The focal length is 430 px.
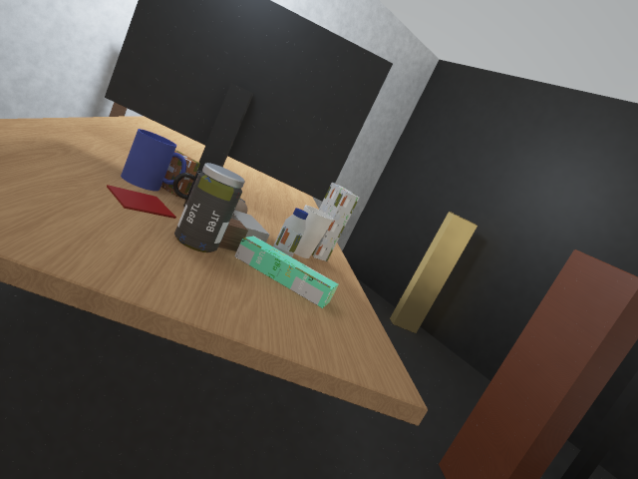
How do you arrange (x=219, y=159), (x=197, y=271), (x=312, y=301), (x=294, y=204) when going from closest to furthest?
(x=197, y=271), (x=312, y=301), (x=219, y=159), (x=294, y=204)

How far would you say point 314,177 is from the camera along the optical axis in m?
1.108

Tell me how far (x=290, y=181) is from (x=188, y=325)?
66.8 cm

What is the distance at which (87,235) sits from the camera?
23.07 inches

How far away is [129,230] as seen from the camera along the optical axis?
667 mm

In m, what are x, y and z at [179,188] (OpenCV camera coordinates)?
(-0.310, -0.115, 0.959)

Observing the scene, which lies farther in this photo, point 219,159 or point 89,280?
point 219,159

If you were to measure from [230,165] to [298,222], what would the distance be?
38.40 inches

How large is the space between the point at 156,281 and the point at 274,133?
2.067 ft

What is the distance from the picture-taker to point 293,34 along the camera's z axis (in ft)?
3.387

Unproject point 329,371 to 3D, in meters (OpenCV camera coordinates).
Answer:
(0.013, 0.166, 0.540)

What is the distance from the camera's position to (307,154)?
1095 millimetres

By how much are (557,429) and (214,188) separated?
1755 mm

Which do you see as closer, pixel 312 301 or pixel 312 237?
pixel 312 301

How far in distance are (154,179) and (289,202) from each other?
2.361 ft

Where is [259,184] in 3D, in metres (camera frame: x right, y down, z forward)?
(-0.229, -0.213, 1.657)

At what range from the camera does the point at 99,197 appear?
2.430 ft

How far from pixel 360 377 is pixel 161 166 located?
617mm

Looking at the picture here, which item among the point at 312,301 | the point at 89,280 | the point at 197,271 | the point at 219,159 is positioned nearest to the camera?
the point at 89,280

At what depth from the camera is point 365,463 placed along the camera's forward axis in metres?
1.943

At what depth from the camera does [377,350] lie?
26.44 inches

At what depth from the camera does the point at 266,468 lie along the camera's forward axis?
1650 mm

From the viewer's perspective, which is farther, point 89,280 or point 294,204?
point 294,204
